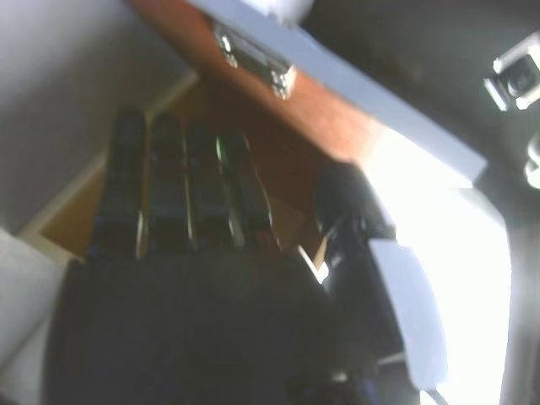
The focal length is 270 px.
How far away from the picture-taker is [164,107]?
324 mm

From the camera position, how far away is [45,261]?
28.5 centimetres

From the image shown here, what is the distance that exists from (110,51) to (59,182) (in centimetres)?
12.7

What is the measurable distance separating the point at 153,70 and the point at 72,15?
109 millimetres

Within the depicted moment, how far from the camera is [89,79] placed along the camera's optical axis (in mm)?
217

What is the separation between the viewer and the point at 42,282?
0.296m

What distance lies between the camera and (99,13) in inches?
7.67

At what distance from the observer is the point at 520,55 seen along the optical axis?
0.825 feet

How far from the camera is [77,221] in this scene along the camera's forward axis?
0.253 metres

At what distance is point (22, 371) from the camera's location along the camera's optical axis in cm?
34.1

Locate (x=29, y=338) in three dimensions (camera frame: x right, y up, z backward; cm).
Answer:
(-31.7, -15.9, -33.1)

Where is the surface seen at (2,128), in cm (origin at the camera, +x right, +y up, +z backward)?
(-17.6, 5.8, -16.4)

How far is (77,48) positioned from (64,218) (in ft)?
0.495

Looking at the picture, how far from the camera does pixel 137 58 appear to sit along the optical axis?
0.255 metres

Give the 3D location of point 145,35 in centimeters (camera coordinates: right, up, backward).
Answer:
(-12.2, 17.6, -25.0)
